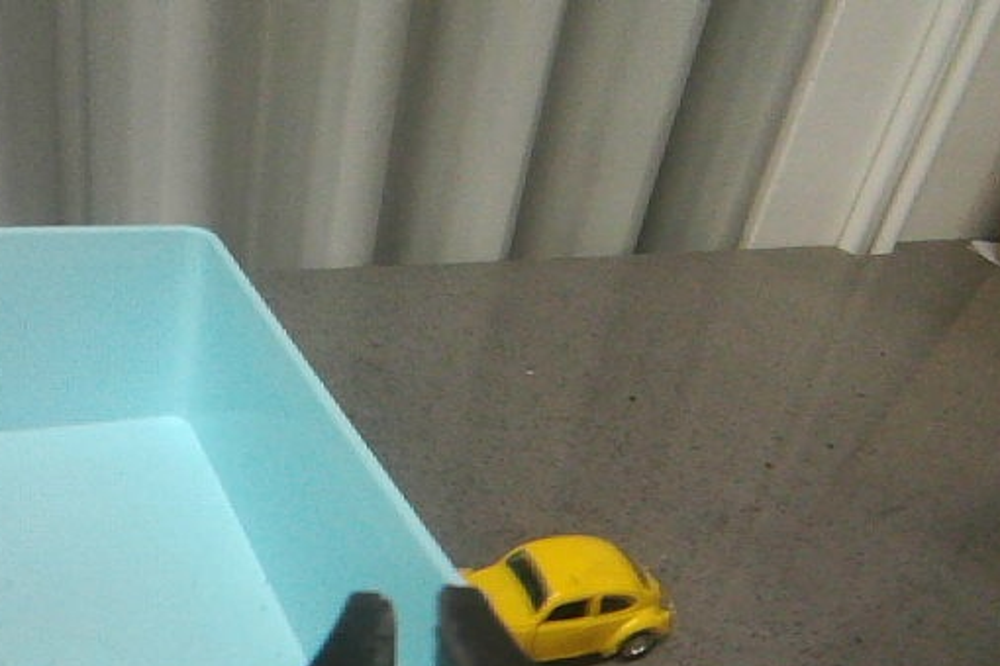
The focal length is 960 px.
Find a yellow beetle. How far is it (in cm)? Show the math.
Position in the image: (569, 596)
Edge pixels: (567, 535), (570, 656)
Size in the image = √((570 − 567)² + (656 − 535)²) = 121 px
Actual size ≈ 5.0 cm
Distance = focal length × actual size ÷ size in the image = 960 × 5.0 ÷ 121 = 39.7 cm
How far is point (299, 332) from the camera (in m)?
0.606
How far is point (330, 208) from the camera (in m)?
0.695
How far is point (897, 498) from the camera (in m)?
0.579
